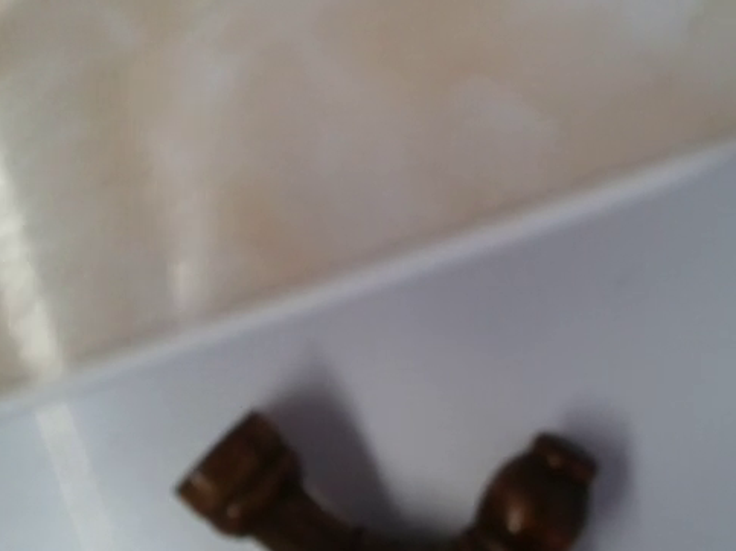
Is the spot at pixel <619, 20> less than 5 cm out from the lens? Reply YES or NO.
NO

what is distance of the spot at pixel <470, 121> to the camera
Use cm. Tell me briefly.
About 9.1 cm.

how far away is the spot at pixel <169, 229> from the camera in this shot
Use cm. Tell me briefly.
Estimated at 9.5 cm.

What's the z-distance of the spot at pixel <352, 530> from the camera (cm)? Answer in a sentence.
The depth is 8.6 cm.

